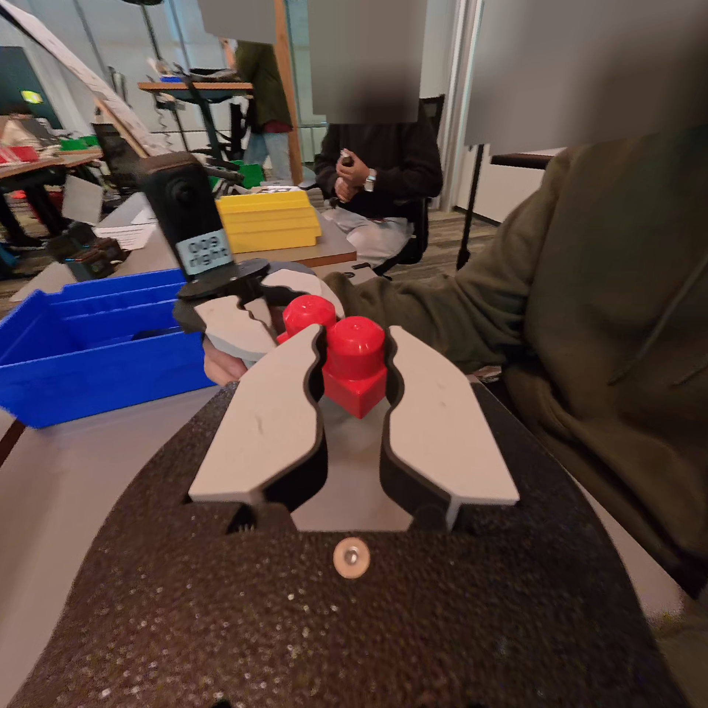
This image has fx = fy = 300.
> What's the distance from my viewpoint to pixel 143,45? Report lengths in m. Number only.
4.51
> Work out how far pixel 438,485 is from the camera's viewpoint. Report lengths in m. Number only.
0.06
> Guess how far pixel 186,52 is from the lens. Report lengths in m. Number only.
4.67
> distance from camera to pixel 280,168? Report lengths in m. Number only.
3.16
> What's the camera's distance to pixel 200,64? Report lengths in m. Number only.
4.79
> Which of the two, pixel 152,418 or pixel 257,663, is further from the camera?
pixel 152,418
